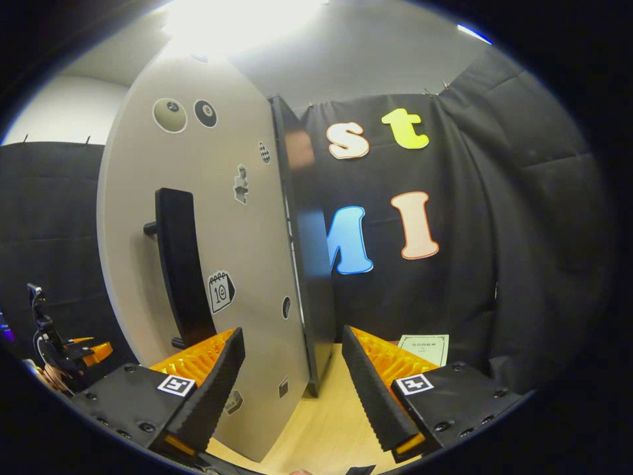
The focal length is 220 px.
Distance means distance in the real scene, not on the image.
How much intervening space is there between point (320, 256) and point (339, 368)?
410 mm

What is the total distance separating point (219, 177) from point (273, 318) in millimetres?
244

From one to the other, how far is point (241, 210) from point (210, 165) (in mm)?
80

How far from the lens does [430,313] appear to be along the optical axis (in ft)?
2.14

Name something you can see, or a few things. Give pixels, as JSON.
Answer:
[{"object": "open door", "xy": [213, 264]}]

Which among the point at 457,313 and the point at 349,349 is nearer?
the point at 349,349

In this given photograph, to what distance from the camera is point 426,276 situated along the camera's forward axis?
2.211ft

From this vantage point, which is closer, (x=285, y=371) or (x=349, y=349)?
(x=349, y=349)

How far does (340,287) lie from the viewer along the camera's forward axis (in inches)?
30.08

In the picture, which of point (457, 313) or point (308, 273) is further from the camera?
point (457, 313)

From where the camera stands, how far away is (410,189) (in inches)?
28.44

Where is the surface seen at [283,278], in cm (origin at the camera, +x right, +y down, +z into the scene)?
(-5.8, 8.1, 35.9)

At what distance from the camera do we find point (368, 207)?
2.507 feet

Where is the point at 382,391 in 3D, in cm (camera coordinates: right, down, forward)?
(3.1, 7.3, 6.3)

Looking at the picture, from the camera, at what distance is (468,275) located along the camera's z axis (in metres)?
0.61

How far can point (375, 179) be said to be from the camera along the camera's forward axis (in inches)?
30.19

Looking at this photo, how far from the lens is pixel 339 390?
0.43 metres

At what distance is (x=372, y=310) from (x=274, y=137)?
2.296ft
